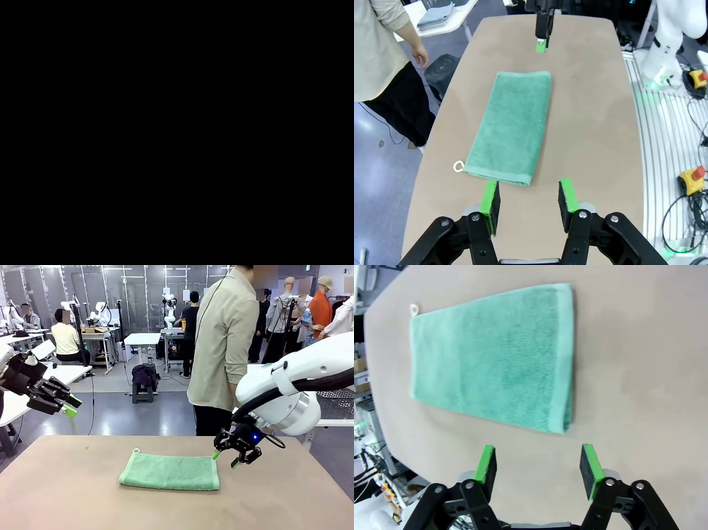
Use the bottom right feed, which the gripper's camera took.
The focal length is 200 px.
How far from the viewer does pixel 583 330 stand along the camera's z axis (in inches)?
8.03

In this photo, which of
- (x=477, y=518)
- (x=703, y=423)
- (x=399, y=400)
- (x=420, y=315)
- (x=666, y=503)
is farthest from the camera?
(x=399, y=400)

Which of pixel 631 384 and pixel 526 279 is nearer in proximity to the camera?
pixel 631 384

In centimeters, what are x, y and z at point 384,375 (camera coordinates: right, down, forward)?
(-45.8, -7.6, 50.4)

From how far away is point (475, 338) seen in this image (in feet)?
0.909

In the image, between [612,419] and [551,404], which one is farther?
[551,404]

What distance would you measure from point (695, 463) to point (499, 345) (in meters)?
0.291

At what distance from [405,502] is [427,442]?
1549 millimetres

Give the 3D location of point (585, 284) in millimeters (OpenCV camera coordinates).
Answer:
(58, -125, 187)

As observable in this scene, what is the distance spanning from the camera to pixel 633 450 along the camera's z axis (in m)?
0.210

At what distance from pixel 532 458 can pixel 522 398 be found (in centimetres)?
9.3

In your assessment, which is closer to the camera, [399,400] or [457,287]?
[457,287]

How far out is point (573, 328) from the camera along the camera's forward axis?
20.6 cm

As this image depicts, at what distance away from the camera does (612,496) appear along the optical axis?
3.37 inches

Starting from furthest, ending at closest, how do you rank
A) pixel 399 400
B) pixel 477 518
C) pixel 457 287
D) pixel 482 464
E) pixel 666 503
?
pixel 399 400, pixel 457 287, pixel 666 503, pixel 482 464, pixel 477 518

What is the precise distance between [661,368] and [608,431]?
0.094 metres

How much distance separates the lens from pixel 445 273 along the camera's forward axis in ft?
0.912

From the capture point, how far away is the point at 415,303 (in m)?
0.338

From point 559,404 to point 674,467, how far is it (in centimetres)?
16.3

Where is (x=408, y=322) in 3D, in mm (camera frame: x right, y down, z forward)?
(-275, -173, 366)

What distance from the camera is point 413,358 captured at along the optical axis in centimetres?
37.8

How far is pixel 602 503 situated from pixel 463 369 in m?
0.280

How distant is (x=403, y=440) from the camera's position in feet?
1.774
